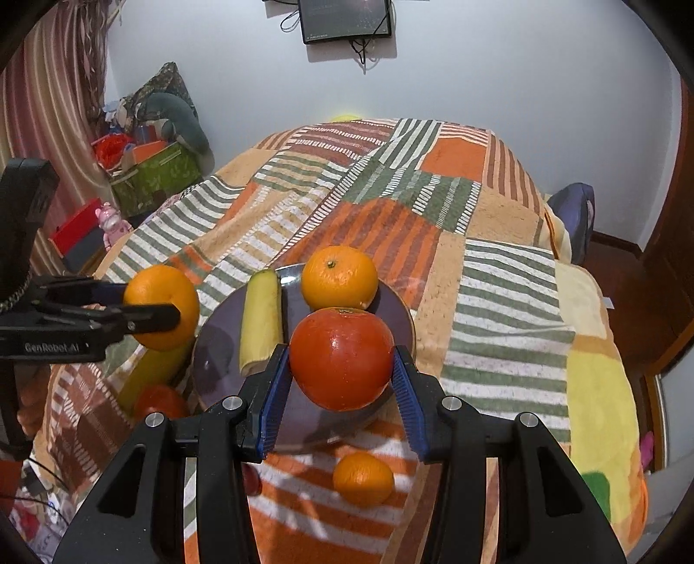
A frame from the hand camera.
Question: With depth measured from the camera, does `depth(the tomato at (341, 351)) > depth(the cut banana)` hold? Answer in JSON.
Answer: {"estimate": "no"}

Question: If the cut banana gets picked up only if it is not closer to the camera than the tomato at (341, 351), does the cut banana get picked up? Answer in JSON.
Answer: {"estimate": "yes"}

